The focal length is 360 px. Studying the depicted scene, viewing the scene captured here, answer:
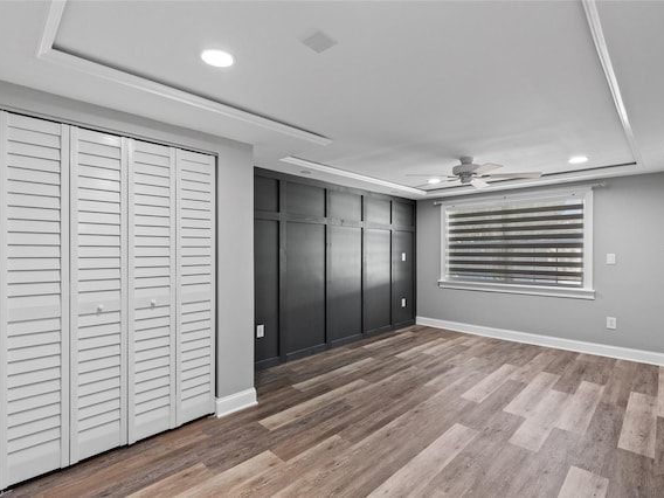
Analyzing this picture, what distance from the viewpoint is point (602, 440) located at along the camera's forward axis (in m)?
2.49

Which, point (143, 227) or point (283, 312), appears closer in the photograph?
point (143, 227)

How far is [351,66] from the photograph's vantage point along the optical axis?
1.85 meters

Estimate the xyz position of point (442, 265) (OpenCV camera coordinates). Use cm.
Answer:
(185, 29, 599)

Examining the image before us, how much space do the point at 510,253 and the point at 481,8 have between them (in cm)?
449

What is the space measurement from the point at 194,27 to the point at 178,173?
51.5 inches

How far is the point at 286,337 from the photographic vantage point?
4.24 metres

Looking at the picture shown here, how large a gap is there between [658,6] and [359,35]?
1.12 meters

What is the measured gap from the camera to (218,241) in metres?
2.89

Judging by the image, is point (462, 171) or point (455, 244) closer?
point (462, 171)

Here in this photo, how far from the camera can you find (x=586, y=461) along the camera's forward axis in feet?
7.38

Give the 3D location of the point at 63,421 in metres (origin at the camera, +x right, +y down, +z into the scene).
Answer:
(-1.60, 1.03, 2.15)

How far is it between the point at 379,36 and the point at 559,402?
324 cm

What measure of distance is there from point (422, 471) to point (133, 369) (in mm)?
1987

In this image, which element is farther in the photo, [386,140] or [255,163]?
[255,163]

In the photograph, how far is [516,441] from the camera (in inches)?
97.9

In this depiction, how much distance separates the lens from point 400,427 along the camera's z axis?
2.70 meters

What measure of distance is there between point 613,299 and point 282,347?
13.3ft

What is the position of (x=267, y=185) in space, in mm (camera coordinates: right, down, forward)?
(-733, -719, 4054)

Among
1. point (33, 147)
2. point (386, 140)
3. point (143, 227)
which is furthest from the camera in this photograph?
point (386, 140)

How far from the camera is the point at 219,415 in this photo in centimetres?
287

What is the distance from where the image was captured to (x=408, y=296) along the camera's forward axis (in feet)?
20.2

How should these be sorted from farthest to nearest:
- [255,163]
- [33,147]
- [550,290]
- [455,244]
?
[455,244] → [550,290] → [255,163] → [33,147]
